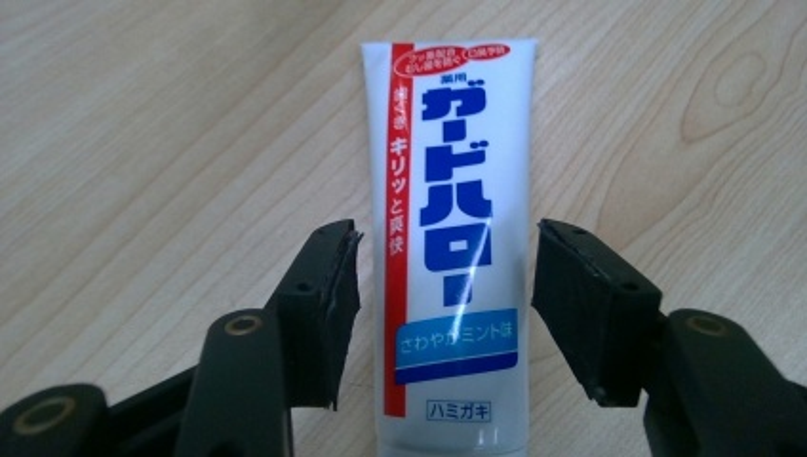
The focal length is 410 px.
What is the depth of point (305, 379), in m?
0.07
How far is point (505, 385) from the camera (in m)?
0.10
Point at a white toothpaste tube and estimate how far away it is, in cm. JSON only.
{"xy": [450, 90], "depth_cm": 12.8}
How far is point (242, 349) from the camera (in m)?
0.06
